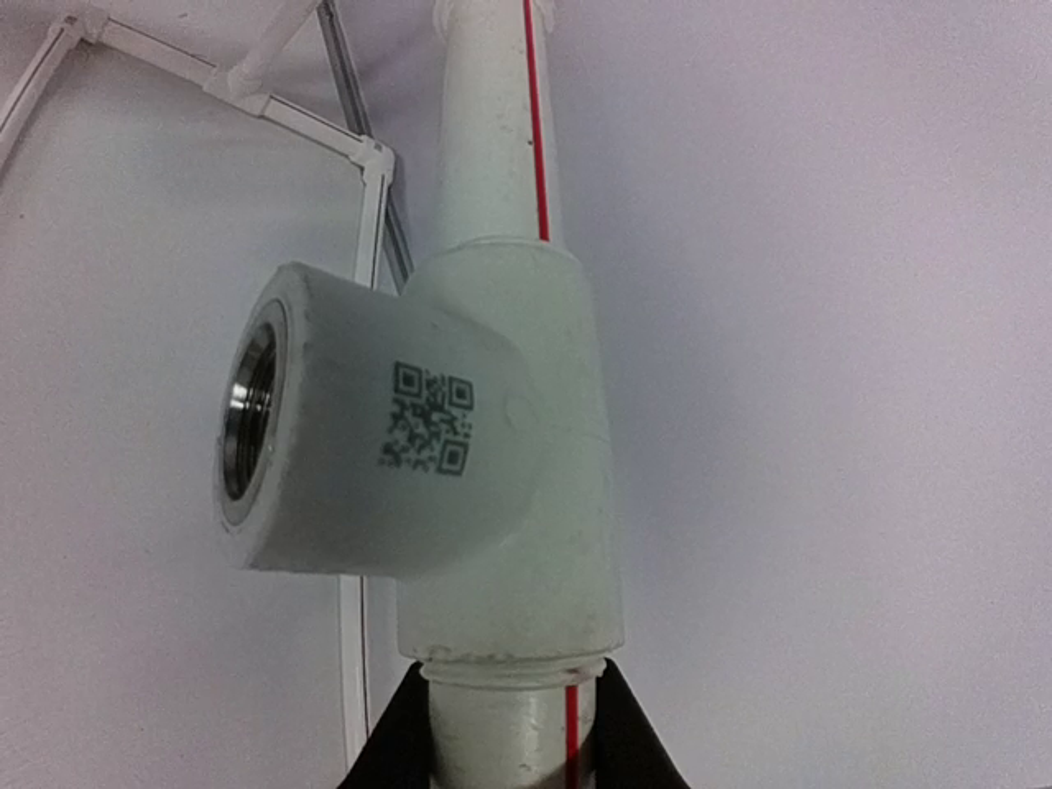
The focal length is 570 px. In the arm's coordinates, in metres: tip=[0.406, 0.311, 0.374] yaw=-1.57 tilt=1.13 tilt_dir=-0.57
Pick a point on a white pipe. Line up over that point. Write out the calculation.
White pipe: at (479, 742)
Where the gripper would land: (127, 607)
Error right in the picture ≈ -0.025 m, after correcting for the viewing angle (in raw pixels, the point is right of the landing spot)
Error up in the picture ≈ -0.006 m
Picture right, in the arm's axes = (cos(yaw), sin(yaw)) = (cos(-1.57), sin(-1.57)) = (0.001, -1.000)
Picture up, in the arm's axes = (-sin(yaw), cos(yaw)) = (1.000, 0.001)
Move = error right * picture right + error up * picture up = -0.025 * (0.001, -1.000) + (-0.006) * (1.000, 0.001) = (-0.006, 0.025) m
New position = tip + move = (0.406, 0.311) + (-0.006, 0.025) = (0.400, 0.336) m
Distance to move = sqrt((-0.006)^2 + 0.025^2) = 0.026 m
Lined up already (within 0.02 m)? 0.026 >= 0.02, so no
